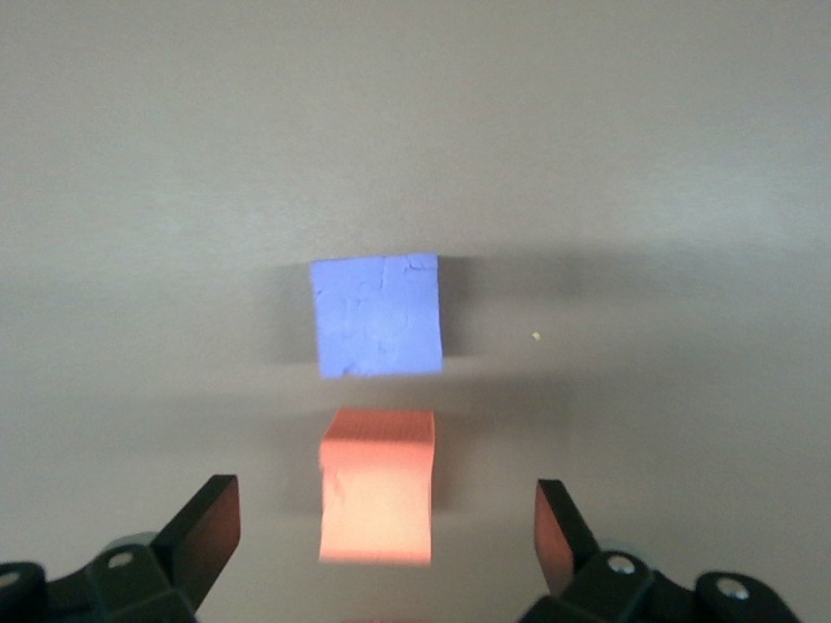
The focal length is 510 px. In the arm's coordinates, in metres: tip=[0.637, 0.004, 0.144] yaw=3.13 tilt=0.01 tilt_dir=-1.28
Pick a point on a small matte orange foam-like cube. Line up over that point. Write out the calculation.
Small matte orange foam-like cube: pixel (377, 453)
Spot straight below the gripper: (403, 399)
Offset right in the picture ≈ -0.011 m
Offset up in the picture ≈ -0.013 m
Picture right, in the arm's axes = (cos(yaw), sin(yaw)) = (cos(3.13), sin(3.13)) = (-1.000, 0.012)
Picture up, in the arm's axes = (-sin(yaw), cos(yaw)) = (-0.012, -1.000)
Move = offset right · picture right + offset up · picture up = -0.011 · (-1.000, 0.012) + (-0.013) · (-0.012, -1.000) = (0.011, 0.013) m
New position = tip + move = (0.637, 0.004) + (0.011, 0.013) = (0.648, 0.017) m
Length of the move = √(0.011² + 0.013²) = 0.017 m
Lined up to begin with (within 0.02 m)? 0.017 < 0.02, so yes
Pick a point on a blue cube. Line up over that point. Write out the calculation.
Blue cube: pixel (377, 304)
Spot straight below the gripper: (403, 399)
Offset right in the picture ≈ -0.009 m
Offset up in the picture ≈ 0.062 m
Picture right, in the arm's axes = (cos(yaw), sin(yaw)) = (cos(3.13), sin(3.13)) = (-1.000, 0.012)
Picture up, in the arm's axes = (-sin(yaw), cos(yaw)) = (-0.012, -1.000)
Move = offset right · picture right + offset up · picture up = -0.009 · (-1.000, 0.012) + 0.062 · (-0.012, -1.000) = (0.008, -0.062) m
New position = tip + move = (0.637, 0.004) + (0.008, -0.062) = (0.645, -0.058) m
Length of the move = √(0.008² + (-0.062)²) = 0.063 m
Lined up to begin with (within 0.02 m)? 0.063 ≥ 0.02, so no
